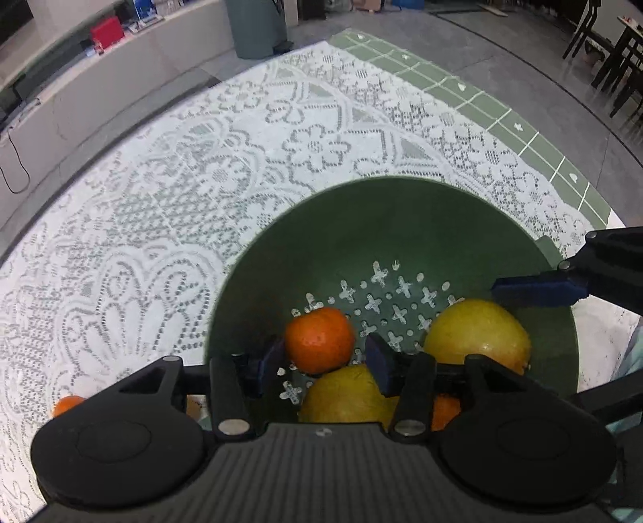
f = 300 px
the point at (236, 318) vs the point at (209, 250) farther: the point at (209, 250)
lens-to-point at (111, 182) distance: 10.7 inches
Euclidean distance the point at (552, 170) to the point at (405, 165): 8.0 inches
